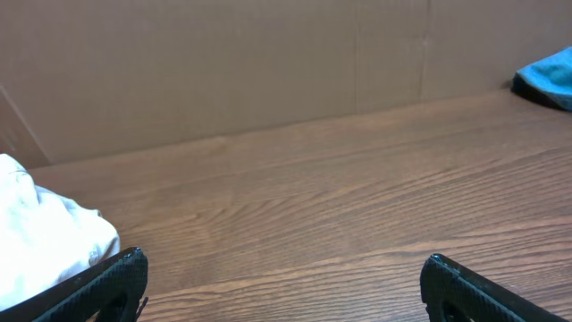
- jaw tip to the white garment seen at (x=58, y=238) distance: 0.261 m.
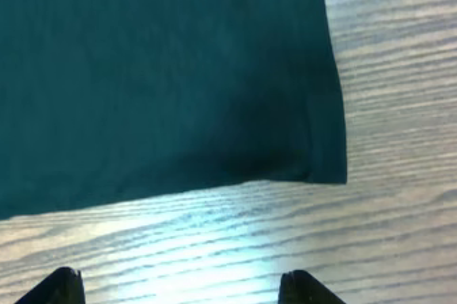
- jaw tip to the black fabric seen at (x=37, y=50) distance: 0.200 m.
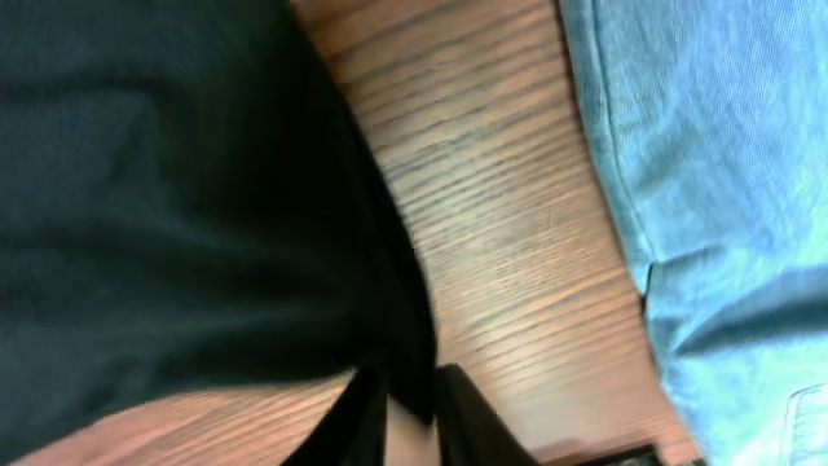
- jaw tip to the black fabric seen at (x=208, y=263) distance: 0.106 m.
